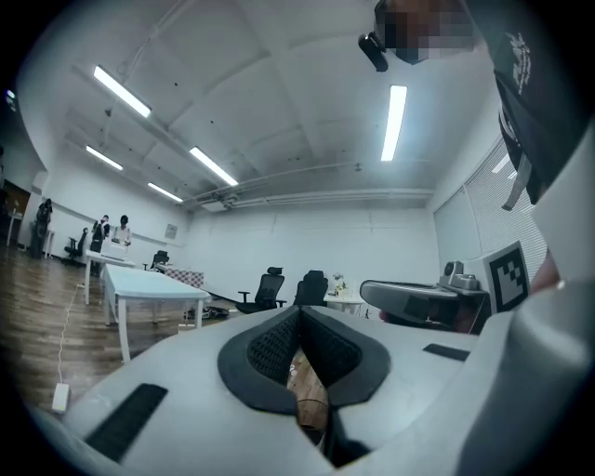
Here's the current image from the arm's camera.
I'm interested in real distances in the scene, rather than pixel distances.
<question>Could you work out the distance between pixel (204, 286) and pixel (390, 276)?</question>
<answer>542.9 centimetres.</answer>
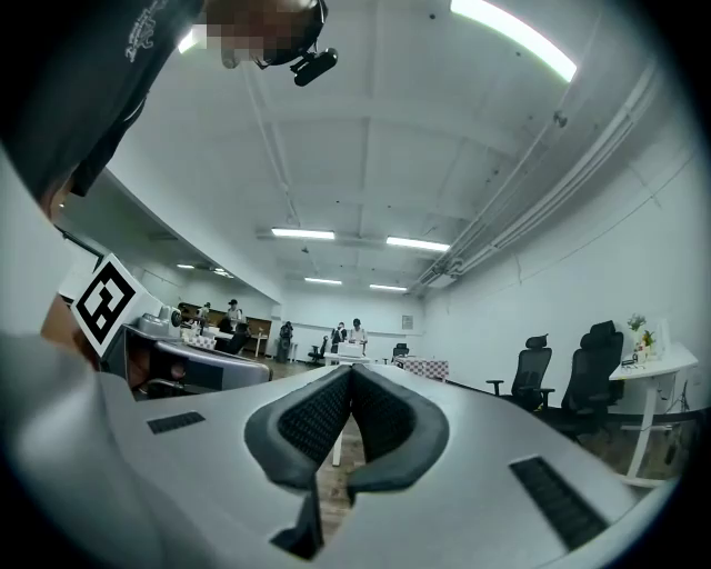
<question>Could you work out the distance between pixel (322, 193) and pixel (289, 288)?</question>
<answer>431.6 centimetres.</answer>
